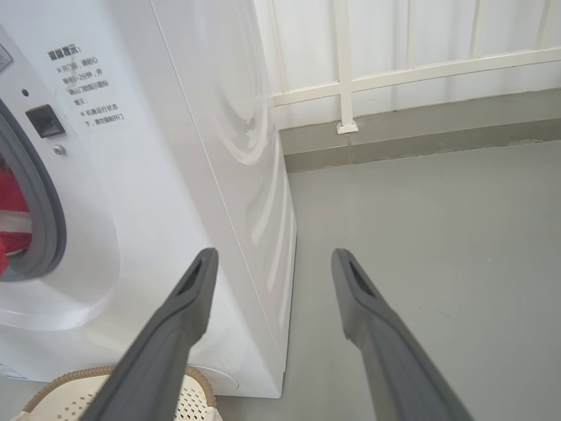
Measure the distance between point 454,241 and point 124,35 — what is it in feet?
2.31

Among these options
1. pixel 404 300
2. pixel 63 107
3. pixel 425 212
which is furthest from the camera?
pixel 425 212

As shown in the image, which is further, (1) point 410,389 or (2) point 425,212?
(2) point 425,212

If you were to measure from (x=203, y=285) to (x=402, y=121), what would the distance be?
1207 millimetres

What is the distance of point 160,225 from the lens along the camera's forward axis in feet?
0.78

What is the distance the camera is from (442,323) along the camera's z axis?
49.8cm

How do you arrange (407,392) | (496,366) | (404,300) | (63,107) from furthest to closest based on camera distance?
(404,300) → (496,366) → (63,107) → (407,392)

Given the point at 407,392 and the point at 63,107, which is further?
the point at 63,107

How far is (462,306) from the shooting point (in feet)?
1.69

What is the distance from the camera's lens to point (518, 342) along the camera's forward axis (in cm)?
44.0

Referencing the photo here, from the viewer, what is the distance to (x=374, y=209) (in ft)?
2.72

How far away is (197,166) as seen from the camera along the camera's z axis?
0.24m

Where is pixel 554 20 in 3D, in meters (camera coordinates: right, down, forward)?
(0.879, -0.610, 0.970)

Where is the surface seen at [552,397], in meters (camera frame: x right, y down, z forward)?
(0.361, 0.247, 0.365)

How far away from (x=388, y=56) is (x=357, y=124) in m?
0.25

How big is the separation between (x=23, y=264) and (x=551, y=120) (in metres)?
1.31

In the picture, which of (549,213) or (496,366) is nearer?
(496,366)

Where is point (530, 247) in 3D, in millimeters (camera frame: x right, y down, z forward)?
(507, 74, 594)

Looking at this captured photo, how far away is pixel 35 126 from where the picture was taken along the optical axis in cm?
21.6

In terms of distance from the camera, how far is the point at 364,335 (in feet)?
0.26

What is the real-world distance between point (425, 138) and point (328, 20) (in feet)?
1.67

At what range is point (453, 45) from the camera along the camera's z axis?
3.419 feet

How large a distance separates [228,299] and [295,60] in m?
1.02
